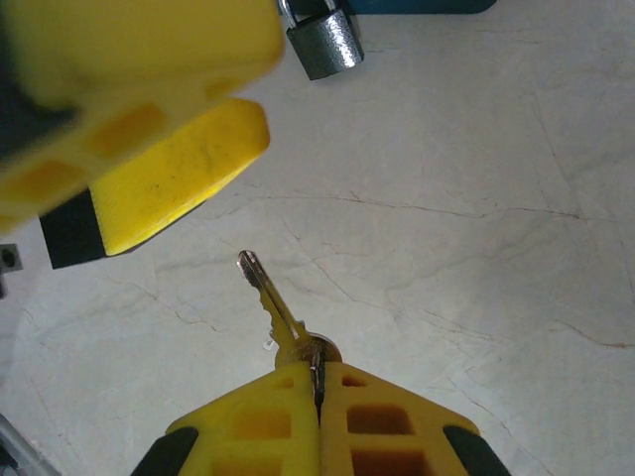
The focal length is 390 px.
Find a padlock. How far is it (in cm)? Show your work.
Location: (324, 42)
Edges: (292, 44), (348, 19)
Apparent size = √((348 − 292)² + (44 − 19)²) = 61 px
Actual size ≈ 3.1 cm
Depth = focal length × actual size / apparent size = 390 × 3.1 / 61 = 19.8 cm
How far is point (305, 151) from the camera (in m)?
0.218
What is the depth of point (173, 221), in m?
0.126
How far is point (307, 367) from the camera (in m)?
0.086
